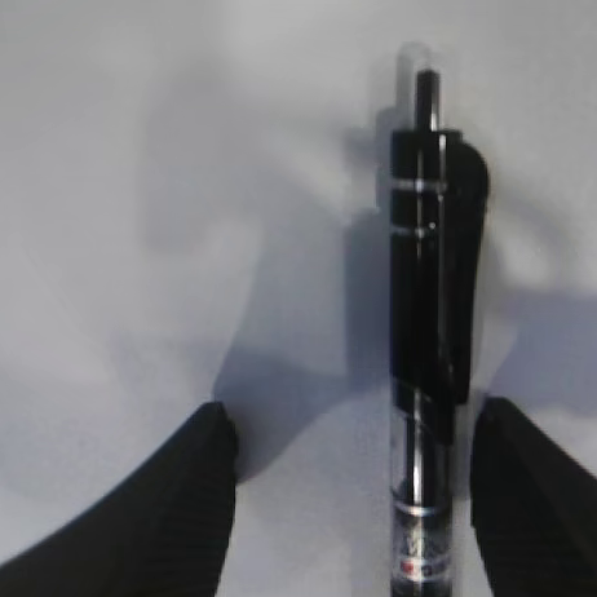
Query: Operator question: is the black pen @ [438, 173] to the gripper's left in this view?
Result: nope
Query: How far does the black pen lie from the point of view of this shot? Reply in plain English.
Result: Estimated at 10.0 centimeters.
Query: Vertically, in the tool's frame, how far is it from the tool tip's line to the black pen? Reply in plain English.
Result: 4.8 centimeters up relative to the gripper axis.
